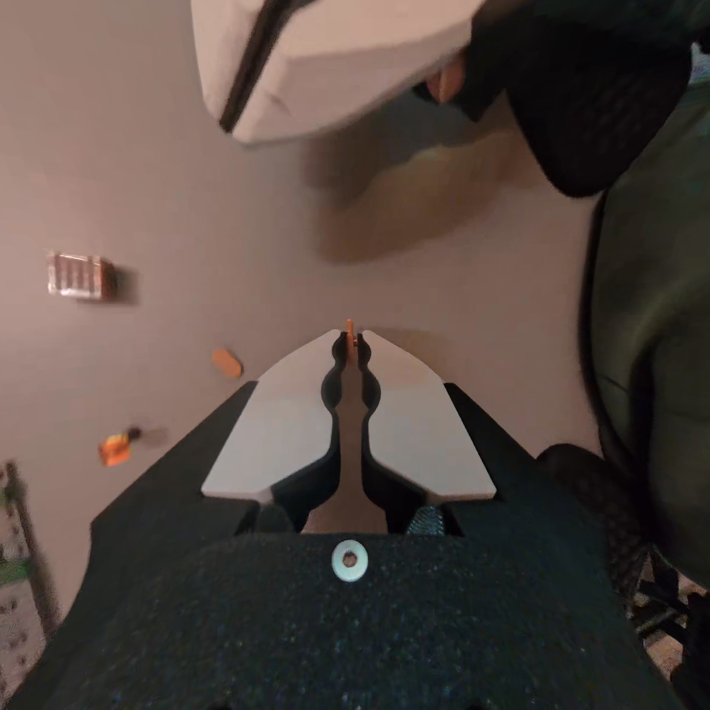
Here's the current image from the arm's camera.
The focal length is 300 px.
Operator: Is the spot at pixel [130, 288] at less than 0.2m from the camera? True or false?
Robot: true
Operator: Work out whether the spot at pixel [709, 312] or the spot at pixel [289, 595] is the more distant one.
Robot: spot at pixel [709, 312]
Operator: Report the depth value at the spot at pixel [453, 294]. Use m. A rough figure will do. Just the number.
Robot: 0.19
Operator: distance from the spot at pixel [289, 595] to the spot at pixel [0, 527] (m)? A rough figure will do. Just the number.
Robot: 0.16
Operator: camera to the spot at pixel [330, 427] distance pls
Use m. A rough figure will do. Just the number.
Robot: 0.08
Operator: Report the depth value at the spot at pixel [48, 308]. Use m. A rough figure will do. Just the number.
Robot: 0.12
Operator: If you stretched a string from the spot at pixel [130, 288] straight to the spot at pixel [330, 427], how long would it be (m)? A rough figure will do. Just the number.
Robot: 0.12
